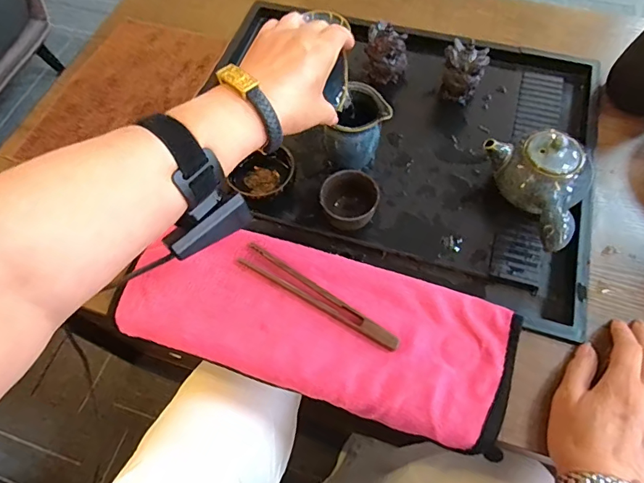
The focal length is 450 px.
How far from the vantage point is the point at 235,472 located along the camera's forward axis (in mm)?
487

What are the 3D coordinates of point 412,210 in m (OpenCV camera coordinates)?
(0.102, -0.035, 0.502)

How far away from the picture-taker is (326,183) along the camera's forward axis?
0.470 metres

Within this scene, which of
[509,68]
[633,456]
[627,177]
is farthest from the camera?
[509,68]

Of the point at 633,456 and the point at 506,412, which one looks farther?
the point at 506,412

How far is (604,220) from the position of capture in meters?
0.481

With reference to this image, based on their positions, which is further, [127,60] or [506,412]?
[127,60]

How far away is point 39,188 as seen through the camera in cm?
23.7

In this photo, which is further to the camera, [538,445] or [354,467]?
[354,467]

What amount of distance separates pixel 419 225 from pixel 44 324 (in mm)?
367

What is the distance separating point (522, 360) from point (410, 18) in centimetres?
50.1

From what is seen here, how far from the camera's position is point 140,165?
0.279 m

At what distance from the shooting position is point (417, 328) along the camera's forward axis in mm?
420

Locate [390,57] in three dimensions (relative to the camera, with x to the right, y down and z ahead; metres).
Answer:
(0.084, -0.224, 0.544)

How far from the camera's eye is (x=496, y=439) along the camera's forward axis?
384 millimetres

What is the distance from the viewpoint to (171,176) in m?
0.294

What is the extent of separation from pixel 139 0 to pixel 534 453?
78.5 centimetres

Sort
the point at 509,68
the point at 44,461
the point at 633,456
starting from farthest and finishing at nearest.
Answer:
the point at 44,461
the point at 509,68
the point at 633,456

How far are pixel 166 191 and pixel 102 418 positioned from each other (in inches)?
31.59

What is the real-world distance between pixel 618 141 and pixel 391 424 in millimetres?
432

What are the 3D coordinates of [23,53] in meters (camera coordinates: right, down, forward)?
(-0.779, -0.492, 1.167)

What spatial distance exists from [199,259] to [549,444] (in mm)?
362

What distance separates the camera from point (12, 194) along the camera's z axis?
228mm
